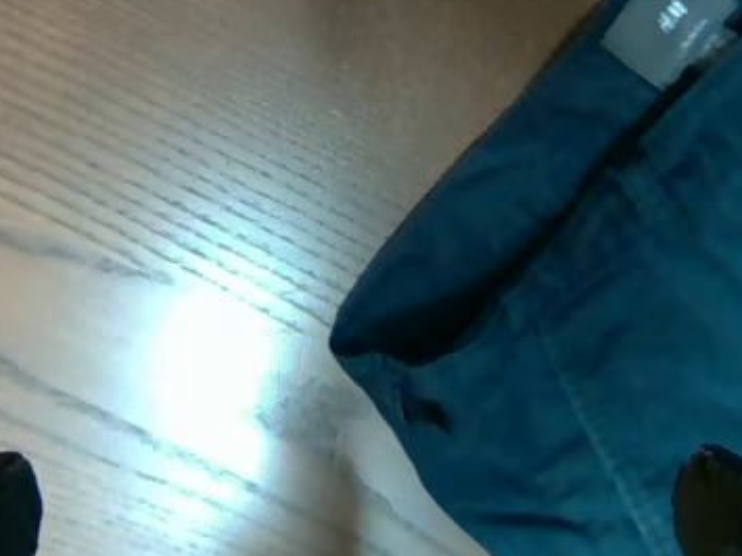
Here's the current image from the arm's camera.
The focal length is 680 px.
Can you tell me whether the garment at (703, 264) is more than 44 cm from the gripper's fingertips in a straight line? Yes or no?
no
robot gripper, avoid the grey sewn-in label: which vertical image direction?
down
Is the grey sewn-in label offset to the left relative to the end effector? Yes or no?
no
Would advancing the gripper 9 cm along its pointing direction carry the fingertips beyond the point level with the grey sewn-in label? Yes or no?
no
